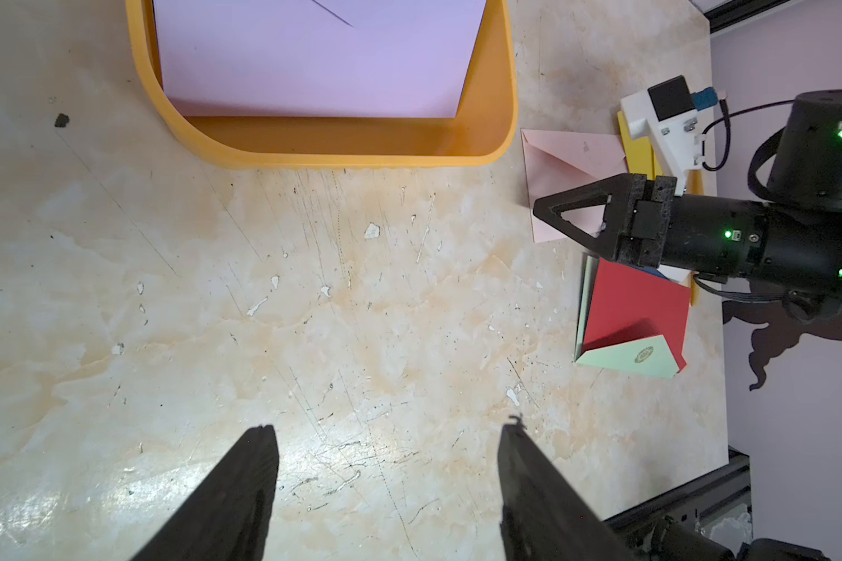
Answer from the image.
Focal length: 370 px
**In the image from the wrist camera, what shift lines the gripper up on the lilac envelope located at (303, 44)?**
Adjust 2 inches to the left and 3 inches up.

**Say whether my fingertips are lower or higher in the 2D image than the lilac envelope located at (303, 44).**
The fingertips are lower in the 2D image.

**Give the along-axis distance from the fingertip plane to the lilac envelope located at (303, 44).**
The lilac envelope located at (303, 44): 7 inches.

